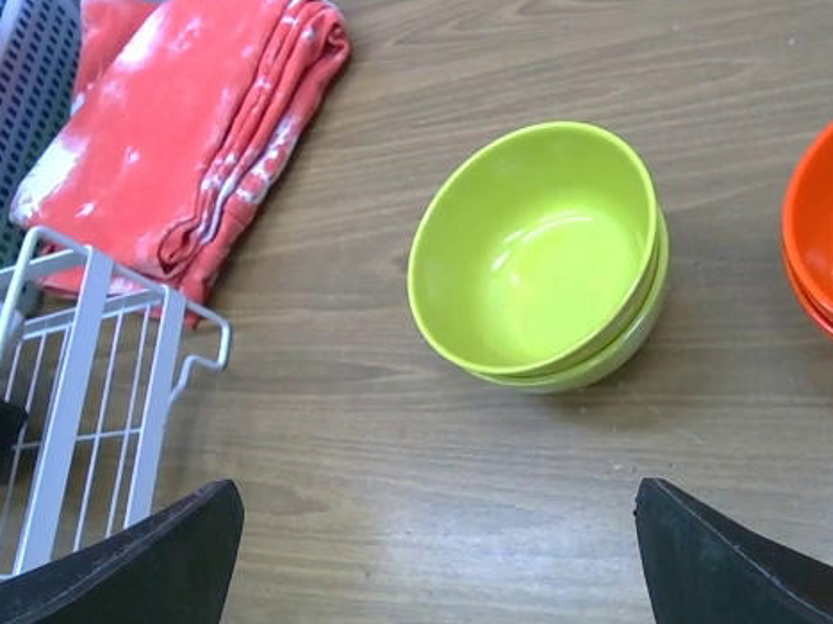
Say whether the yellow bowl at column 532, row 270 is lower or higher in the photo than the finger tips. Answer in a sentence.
In the photo, the yellow bowl at column 532, row 270 appears higher than the finger tips.
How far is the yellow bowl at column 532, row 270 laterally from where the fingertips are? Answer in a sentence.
The arm's lateral step to align the jaws with the yellow bowl at column 532, row 270 is 4.0 cm to the right.
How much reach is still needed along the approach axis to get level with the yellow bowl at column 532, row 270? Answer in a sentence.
The approach depth from the fingertips to the yellow bowl at column 532, row 270 is about 18.4 cm.
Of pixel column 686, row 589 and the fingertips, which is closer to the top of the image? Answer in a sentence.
The fingertips are closer to the top edge than pixel column 686, row 589.
